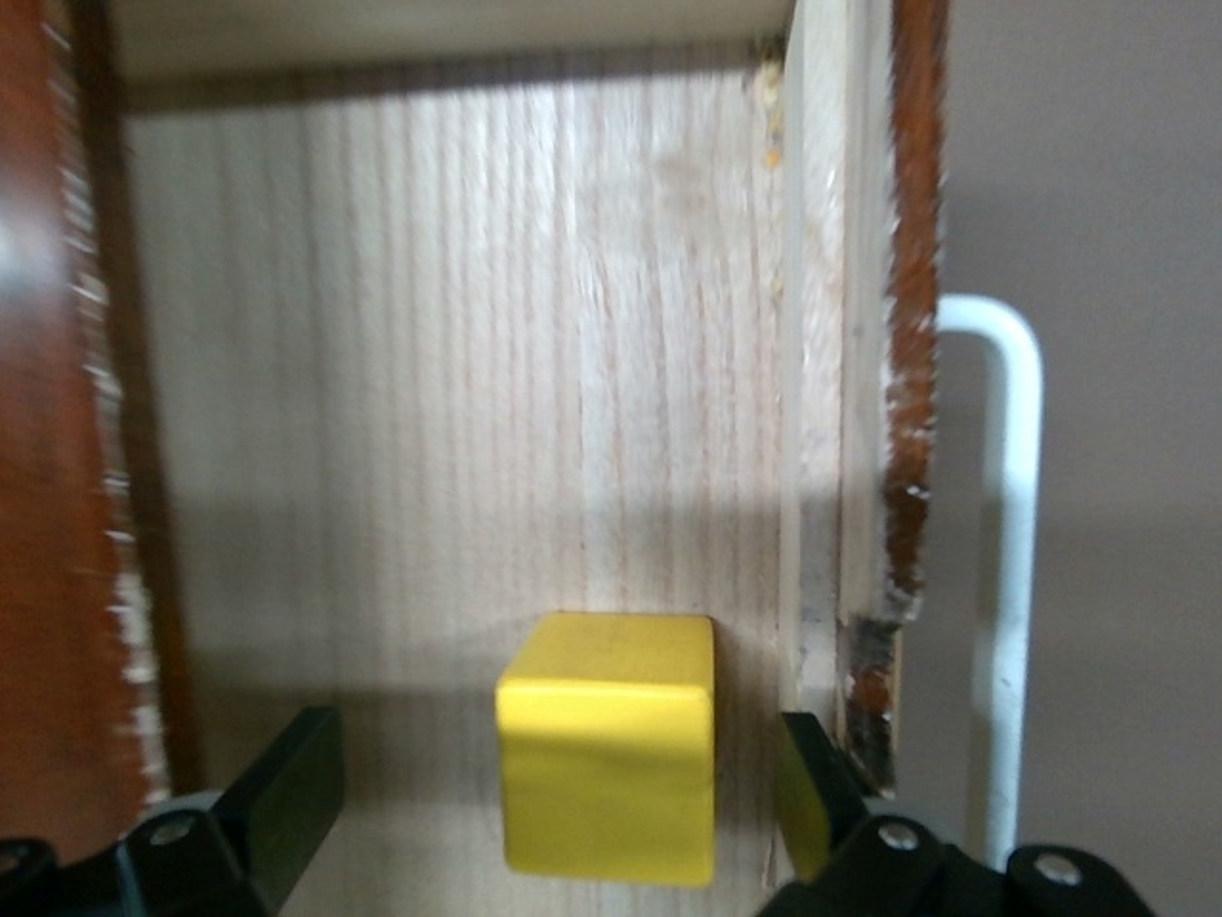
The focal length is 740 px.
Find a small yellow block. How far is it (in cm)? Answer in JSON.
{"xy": [604, 698], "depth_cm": 16.5}
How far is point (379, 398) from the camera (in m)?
0.214
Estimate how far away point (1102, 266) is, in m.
0.285
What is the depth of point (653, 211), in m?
0.197
